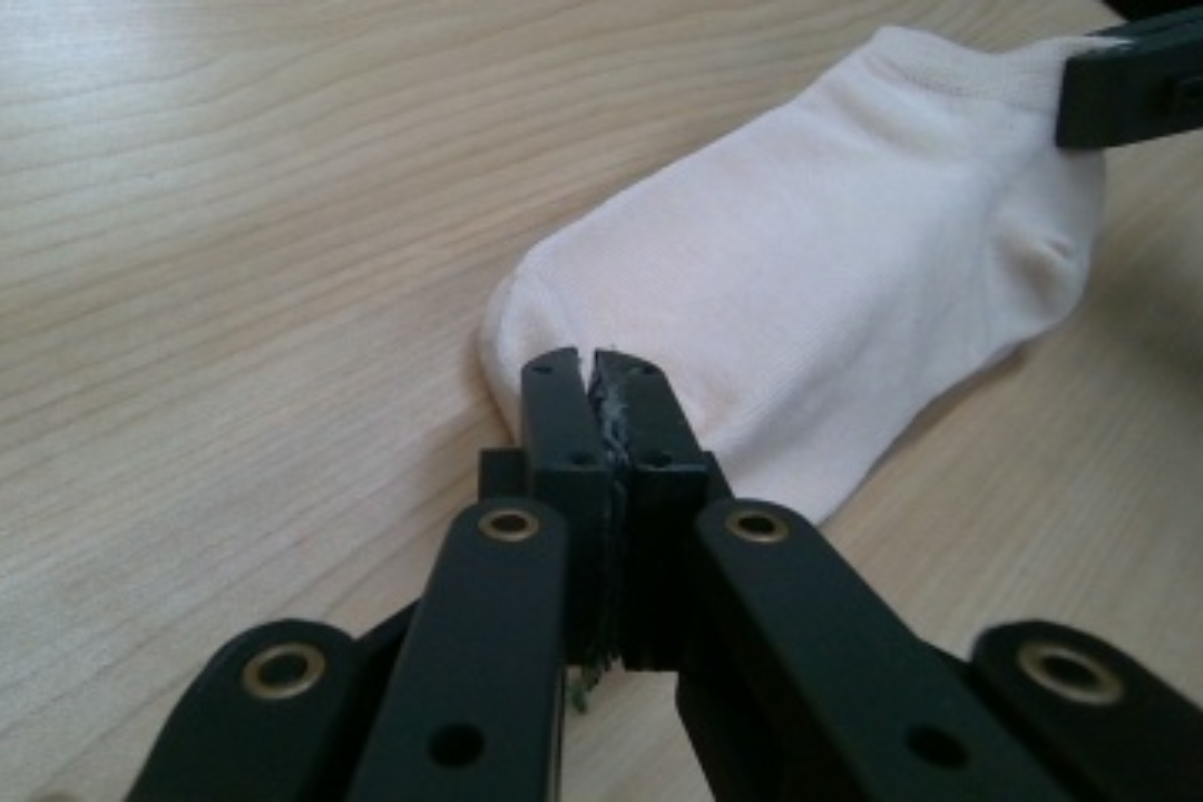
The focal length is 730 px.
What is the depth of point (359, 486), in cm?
13.1
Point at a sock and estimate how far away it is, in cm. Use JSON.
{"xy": [840, 258], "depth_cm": 16.4}
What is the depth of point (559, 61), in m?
0.217
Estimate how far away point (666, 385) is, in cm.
10.0
